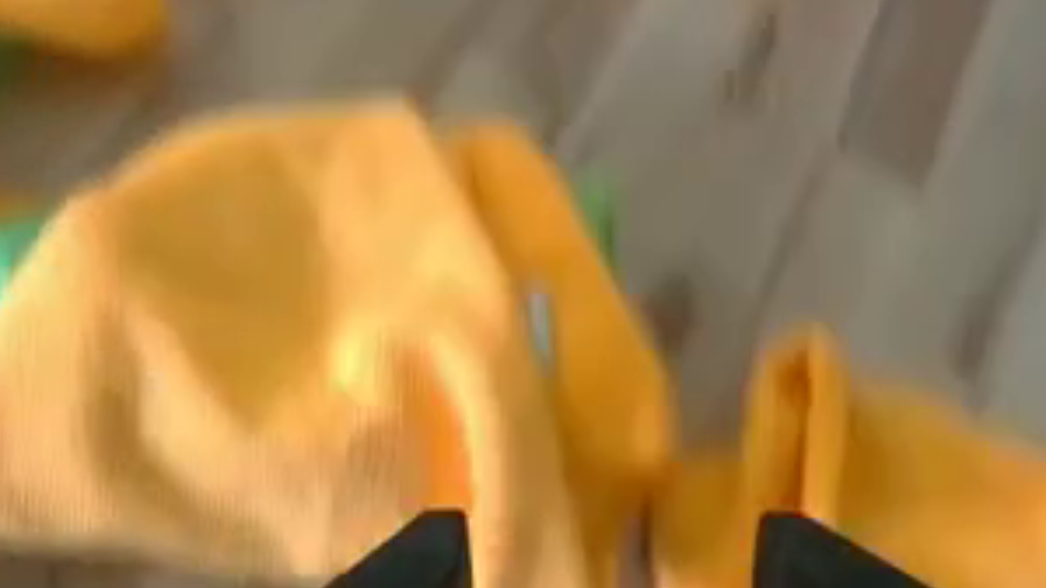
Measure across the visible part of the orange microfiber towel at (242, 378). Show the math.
Physical size ~ 13.9 cm
Opposite edges: (211, 573), (285, 110)
Size in the image = sqrt((285 - 211)**2 + (573 - 110)**2) = 469 px
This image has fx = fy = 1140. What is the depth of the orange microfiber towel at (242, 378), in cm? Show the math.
Distance from the camera = focal length * physical size / size in the image = 1140 * 13.9 / 469 = 33.8 cm
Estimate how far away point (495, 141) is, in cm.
35.7
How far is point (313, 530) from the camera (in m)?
0.31
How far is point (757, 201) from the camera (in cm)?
42.1
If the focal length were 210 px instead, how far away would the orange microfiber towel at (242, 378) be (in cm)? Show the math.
Distance from the camera = focal length * physical size / size in the image = 210 * 13.9 / 469 = 6.2 cm
